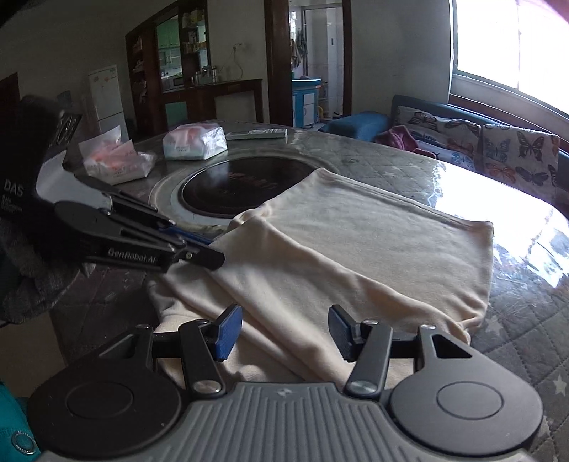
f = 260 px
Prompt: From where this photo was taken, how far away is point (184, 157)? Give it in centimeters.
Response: 51.5 cm

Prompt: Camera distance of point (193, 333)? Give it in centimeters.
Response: 8.4 cm

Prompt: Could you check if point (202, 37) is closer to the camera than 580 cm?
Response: yes

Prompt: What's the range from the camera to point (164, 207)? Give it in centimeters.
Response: 36.5 cm

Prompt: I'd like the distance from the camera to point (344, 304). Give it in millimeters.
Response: 196 mm

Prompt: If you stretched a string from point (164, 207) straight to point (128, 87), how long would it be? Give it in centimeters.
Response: 481.2 cm

